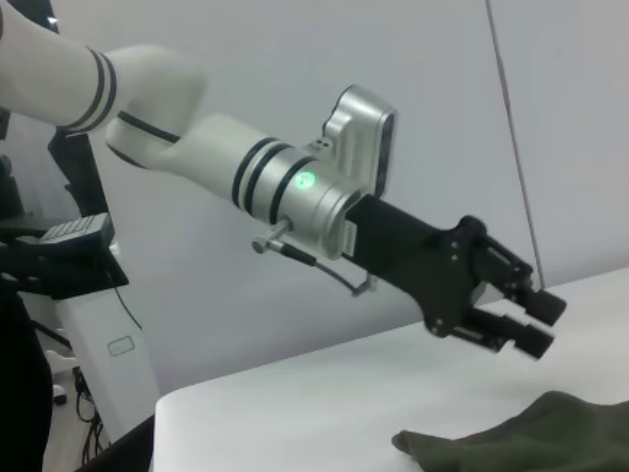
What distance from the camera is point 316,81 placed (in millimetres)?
832

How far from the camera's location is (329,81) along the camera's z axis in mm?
834

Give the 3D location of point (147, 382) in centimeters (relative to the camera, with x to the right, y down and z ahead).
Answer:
(-35.4, 31.1, 185.1)

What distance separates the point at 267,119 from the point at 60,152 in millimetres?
3628

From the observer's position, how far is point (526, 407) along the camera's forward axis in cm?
60.7

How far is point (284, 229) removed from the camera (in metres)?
0.605

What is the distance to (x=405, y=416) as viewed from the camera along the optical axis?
2.125 feet

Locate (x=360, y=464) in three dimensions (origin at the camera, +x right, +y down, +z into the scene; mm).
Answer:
(30, 152, 589)

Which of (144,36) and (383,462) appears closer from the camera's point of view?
(383,462)

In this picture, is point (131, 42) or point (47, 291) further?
point (47, 291)

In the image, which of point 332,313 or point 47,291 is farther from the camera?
point 47,291

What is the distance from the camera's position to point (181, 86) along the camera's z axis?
0.639 metres

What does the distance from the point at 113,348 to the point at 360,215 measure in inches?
53.02

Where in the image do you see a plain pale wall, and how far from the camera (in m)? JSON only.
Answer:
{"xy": [392, 6], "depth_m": 0.829}

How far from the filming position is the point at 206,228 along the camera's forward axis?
844 mm

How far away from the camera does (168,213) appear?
838 mm

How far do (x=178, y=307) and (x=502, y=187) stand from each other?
340 mm

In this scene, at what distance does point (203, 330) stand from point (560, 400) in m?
0.394
